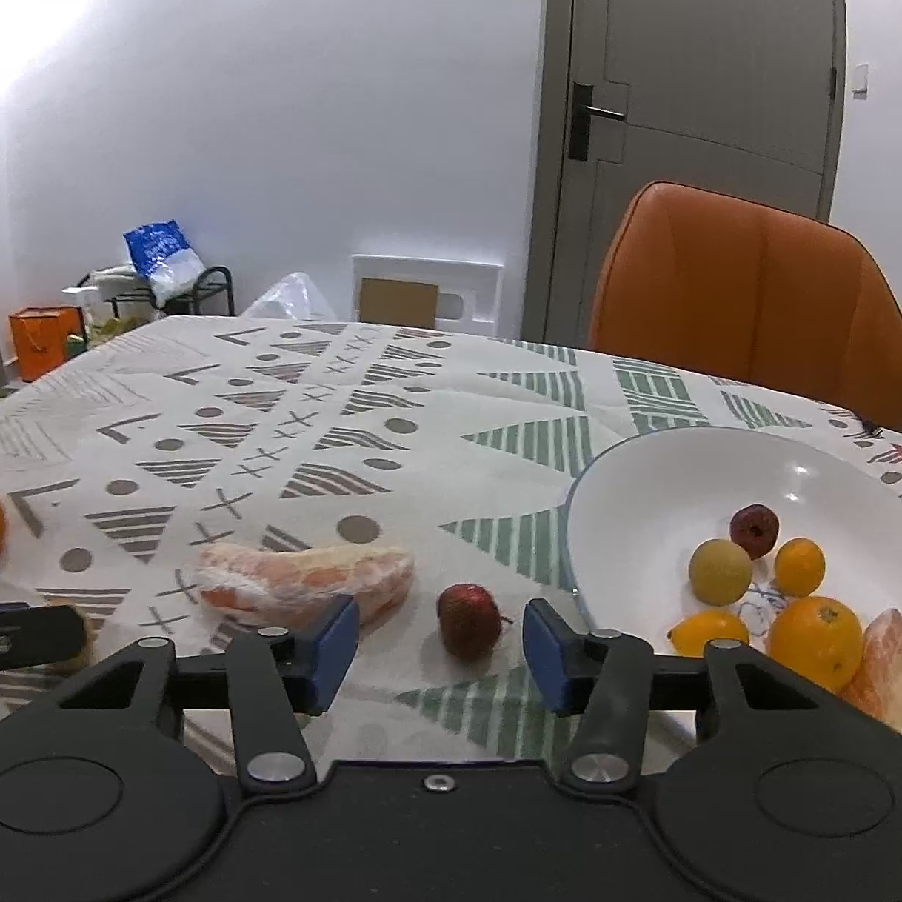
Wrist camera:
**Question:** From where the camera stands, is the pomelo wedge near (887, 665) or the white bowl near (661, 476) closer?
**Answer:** the pomelo wedge

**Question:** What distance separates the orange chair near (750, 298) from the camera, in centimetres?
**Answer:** 60.7 centimetres

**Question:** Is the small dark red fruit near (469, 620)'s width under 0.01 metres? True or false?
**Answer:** false

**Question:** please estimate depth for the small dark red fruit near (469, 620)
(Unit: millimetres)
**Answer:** 181 millimetres

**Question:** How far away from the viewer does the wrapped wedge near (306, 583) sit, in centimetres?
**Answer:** 19.0 centimetres

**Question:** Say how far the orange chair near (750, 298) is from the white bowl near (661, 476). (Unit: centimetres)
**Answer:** 52.6 centimetres

